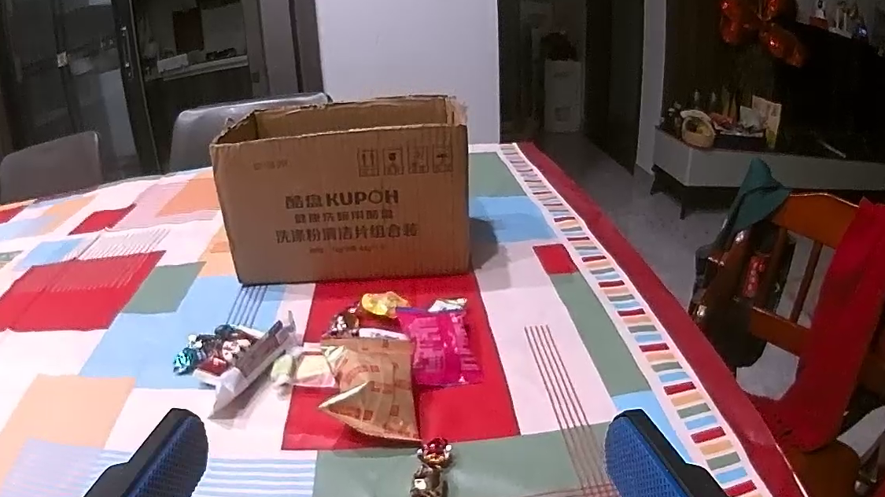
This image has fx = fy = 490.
Hey, quick question: would the brown cardboard box at 344,189 be too wide for the gripper if the fingers open to 10 cm?
A. Yes
B. No
A
vertically in the picture, does the pink packet at 445,358 go down or up to reach the brown cardboard box at 344,189?
A. up
B. down
A
